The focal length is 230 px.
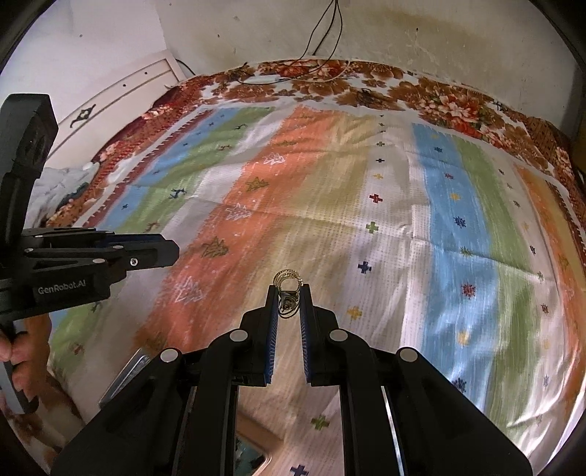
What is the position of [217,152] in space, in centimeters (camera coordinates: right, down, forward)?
(-16.4, -19.3, 44.9)

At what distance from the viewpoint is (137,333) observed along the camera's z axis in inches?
8.42

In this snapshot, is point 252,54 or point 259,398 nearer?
point 259,398

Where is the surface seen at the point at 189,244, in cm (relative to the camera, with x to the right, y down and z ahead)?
(-14.6, 0.7, 29.8)

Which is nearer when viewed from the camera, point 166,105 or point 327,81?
point 327,81

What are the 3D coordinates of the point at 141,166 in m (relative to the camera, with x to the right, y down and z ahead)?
(-0.399, -0.196, 0.476)

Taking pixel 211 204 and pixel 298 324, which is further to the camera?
pixel 211 204

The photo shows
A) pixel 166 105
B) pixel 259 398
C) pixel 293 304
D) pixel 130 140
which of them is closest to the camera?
pixel 293 304

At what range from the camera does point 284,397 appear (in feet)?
0.57

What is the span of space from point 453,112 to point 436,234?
57.1 centimetres

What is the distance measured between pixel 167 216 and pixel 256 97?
552mm

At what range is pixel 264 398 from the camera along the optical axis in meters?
0.17

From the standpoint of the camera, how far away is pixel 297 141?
440 millimetres

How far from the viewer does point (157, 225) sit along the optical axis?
1.077 ft

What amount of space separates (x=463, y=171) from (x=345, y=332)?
1.528 ft

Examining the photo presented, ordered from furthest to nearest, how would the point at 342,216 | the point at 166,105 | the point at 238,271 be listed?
the point at 166,105, the point at 342,216, the point at 238,271

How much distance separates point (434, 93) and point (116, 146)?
1156 millimetres

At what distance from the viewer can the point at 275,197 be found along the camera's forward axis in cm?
34.0

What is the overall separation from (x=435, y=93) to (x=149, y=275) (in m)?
0.94

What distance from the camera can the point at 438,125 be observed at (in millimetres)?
468

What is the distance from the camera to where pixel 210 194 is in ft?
1.19

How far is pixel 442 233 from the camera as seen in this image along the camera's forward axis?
0.860 ft

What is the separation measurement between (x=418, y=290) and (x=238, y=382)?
0.23 metres
